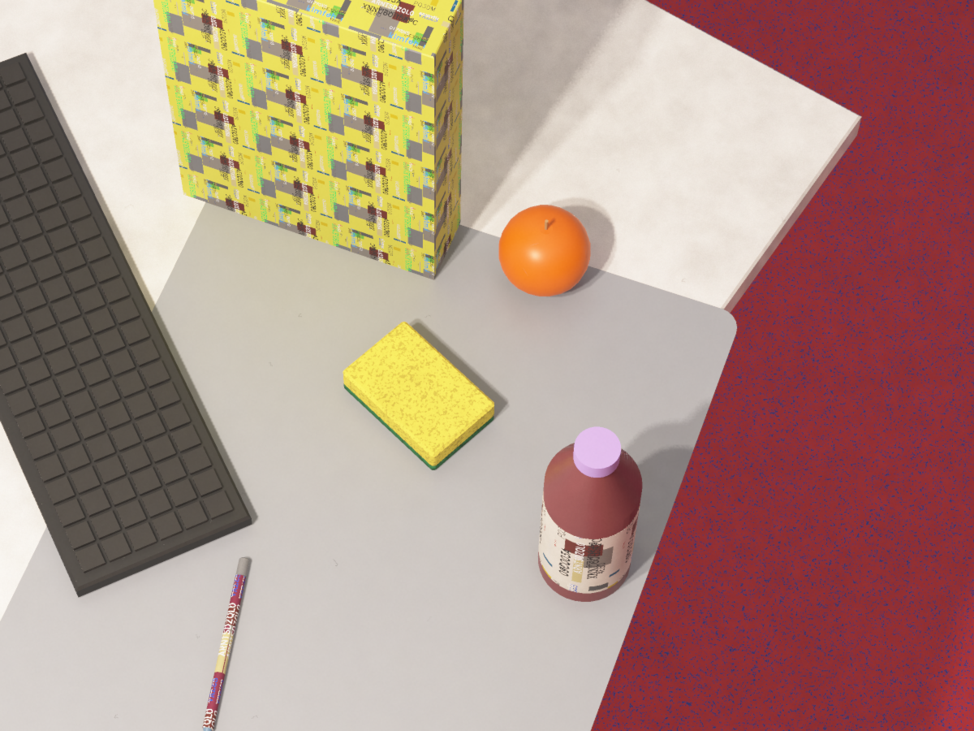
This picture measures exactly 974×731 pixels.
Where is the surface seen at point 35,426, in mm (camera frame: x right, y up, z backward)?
(-318, -43, -1874)

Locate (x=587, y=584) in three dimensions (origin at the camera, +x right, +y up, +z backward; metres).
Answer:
(0.068, -0.149, -1.809)

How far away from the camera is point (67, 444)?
186.7cm

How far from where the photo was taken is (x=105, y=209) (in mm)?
1981

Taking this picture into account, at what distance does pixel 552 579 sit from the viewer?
1.826 meters

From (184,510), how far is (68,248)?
0.765 feet

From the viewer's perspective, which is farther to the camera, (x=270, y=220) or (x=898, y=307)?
(x=898, y=307)

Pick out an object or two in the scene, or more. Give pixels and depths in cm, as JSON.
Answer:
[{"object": "keyboard", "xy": [92, 369], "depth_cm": 189.6}, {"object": "bottle", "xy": [589, 516], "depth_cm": 172.5}]

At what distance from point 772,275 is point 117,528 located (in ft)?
4.178

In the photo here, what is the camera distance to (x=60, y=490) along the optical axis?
6.070 feet

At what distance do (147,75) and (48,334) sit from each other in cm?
24.4

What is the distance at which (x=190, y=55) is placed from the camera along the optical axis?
181.5cm

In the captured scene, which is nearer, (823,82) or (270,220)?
(270,220)

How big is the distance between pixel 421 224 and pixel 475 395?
0.418ft

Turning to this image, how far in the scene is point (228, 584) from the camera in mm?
1837

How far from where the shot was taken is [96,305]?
1.921 m

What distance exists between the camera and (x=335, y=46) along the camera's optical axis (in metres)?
1.738

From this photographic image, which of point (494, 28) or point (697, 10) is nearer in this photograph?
point (494, 28)
